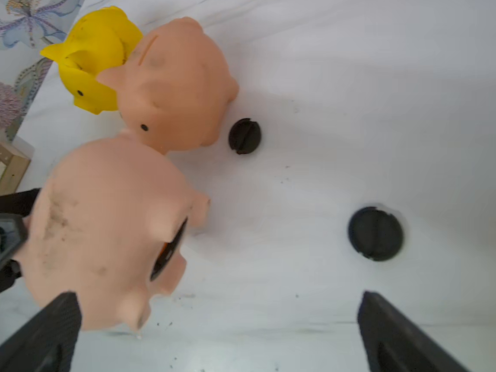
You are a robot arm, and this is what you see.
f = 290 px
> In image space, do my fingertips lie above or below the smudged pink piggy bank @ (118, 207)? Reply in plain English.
In the photo, the fingertips are below the smudged pink piggy bank @ (118, 207).
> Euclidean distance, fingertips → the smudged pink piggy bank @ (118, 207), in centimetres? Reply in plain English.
Straight-line range from the fingertips to the smudged pink piggy bank @ (118, 207): 9 cm.
